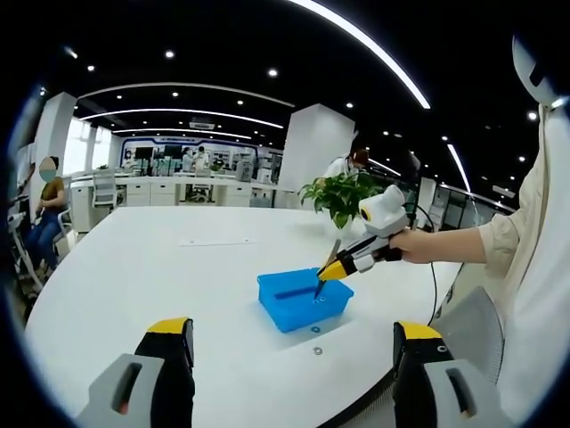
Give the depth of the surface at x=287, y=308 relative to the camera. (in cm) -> 35.3 centimeters
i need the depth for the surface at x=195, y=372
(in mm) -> 173 millimeters
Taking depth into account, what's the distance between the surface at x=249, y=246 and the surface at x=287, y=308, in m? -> 0.312 meters
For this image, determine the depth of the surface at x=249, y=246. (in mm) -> 615 millimeters
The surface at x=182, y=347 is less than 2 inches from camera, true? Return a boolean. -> false
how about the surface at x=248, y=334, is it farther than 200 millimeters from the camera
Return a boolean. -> true
